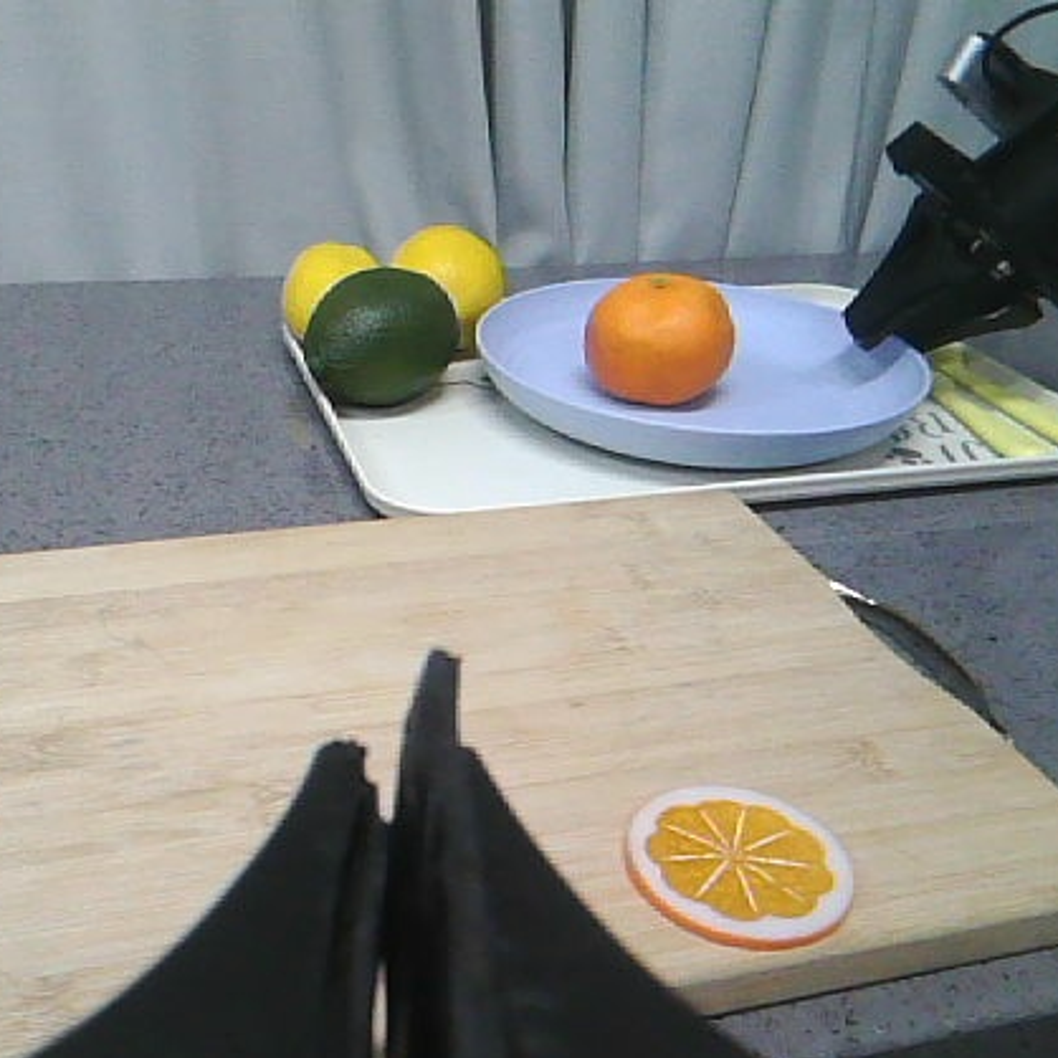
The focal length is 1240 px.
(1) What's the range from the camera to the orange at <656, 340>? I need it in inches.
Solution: 23
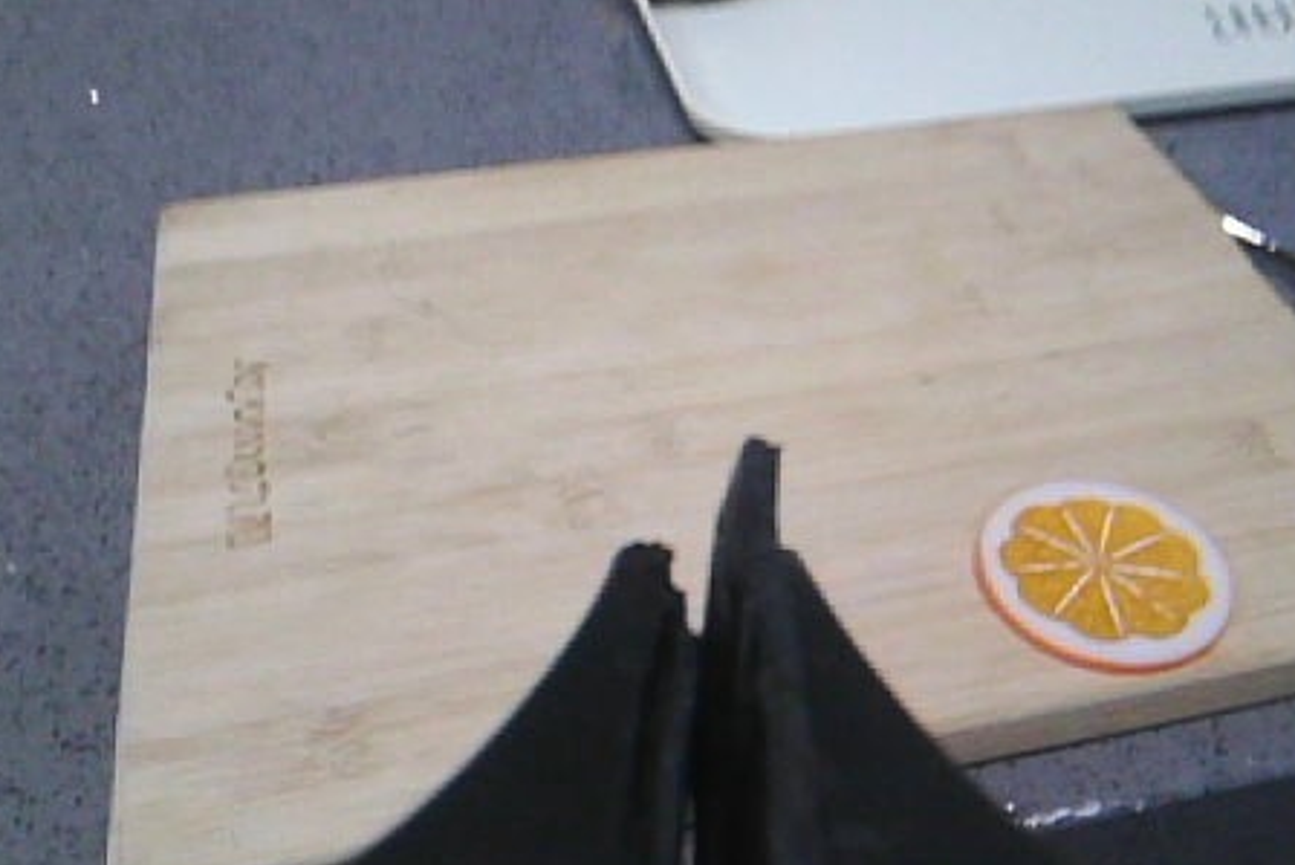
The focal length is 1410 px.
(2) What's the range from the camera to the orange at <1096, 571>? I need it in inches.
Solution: 13
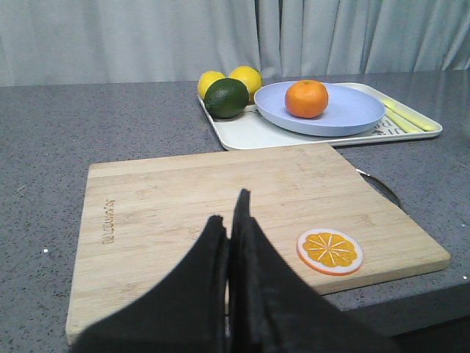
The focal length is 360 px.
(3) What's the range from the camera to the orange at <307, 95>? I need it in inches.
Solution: 23
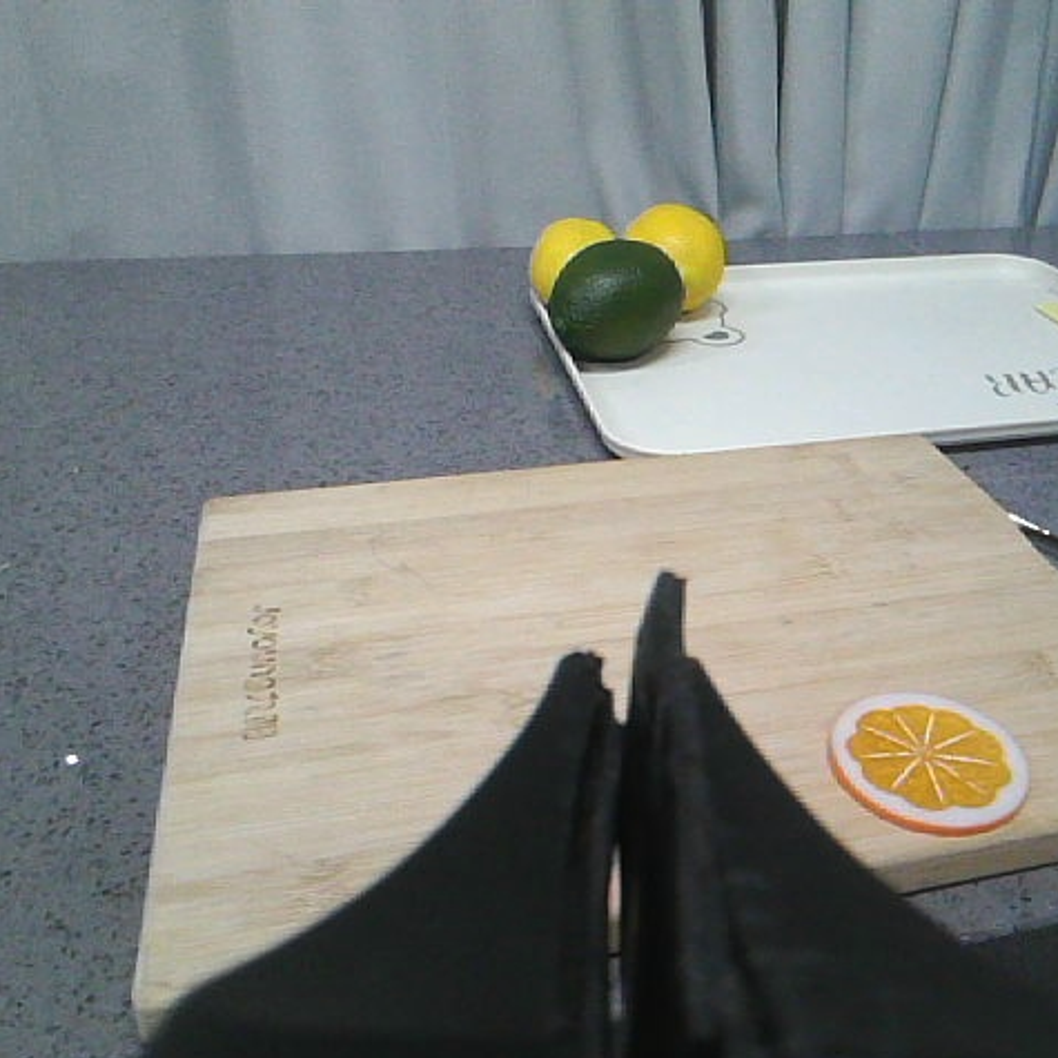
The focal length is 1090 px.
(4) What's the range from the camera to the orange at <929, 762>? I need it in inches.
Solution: 13
